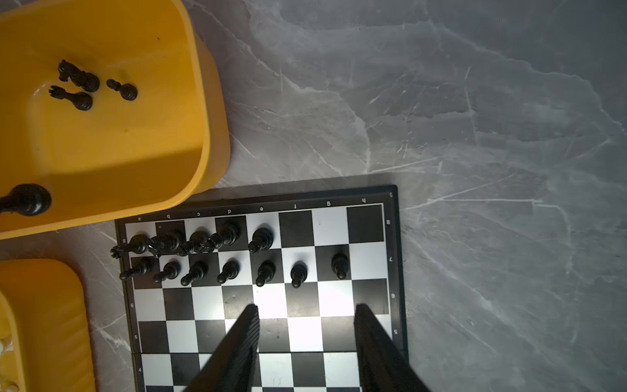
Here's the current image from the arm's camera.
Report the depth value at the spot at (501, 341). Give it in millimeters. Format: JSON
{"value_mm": 209}
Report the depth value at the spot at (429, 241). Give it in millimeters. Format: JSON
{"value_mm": 211}
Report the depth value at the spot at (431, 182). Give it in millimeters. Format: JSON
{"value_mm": 209}
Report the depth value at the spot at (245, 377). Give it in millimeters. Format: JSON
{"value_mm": 77}
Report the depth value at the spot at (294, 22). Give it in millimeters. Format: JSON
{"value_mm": 215}
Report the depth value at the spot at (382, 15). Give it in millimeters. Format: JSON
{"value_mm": 207}
